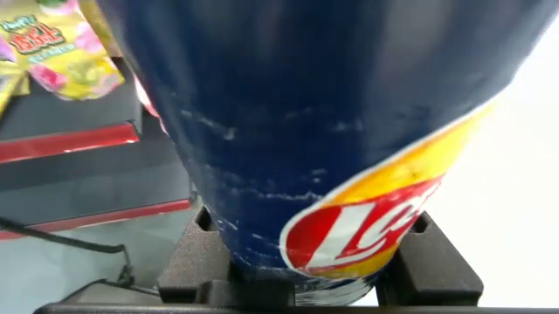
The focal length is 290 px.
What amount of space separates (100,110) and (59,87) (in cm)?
7.4

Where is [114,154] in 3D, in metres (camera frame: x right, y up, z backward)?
(-0.535, 0.007, -0.944)

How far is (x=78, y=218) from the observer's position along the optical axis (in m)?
0.878

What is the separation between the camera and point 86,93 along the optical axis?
55.0 centimetres

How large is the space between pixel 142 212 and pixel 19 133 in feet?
1.449

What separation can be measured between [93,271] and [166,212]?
0.881ft

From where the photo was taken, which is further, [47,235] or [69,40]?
[47,235]

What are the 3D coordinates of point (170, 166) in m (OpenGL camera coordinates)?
(-0.345, -0.030, -0.932)

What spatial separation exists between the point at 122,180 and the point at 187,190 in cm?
21.3

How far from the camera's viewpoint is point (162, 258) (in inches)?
36.36

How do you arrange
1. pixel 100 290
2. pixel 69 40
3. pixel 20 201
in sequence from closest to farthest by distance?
pixel 69 40
pixel 100 290
pixel 20 201

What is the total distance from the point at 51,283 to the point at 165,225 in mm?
360

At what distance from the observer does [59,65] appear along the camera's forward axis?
491 millimetres

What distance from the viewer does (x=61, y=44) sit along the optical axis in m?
0.465

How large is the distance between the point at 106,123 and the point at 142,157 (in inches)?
16.31

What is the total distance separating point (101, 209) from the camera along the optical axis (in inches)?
34.95

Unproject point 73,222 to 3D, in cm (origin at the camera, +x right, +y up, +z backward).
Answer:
(-63.1, -20.5, -88.7)

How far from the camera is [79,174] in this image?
0.920m

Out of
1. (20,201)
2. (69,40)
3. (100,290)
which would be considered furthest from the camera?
(20,201)

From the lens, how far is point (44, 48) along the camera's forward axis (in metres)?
0.465

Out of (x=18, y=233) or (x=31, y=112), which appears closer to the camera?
(x=31, y=112)

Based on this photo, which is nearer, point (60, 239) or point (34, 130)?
point (34, 130)

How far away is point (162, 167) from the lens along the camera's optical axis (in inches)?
36.65
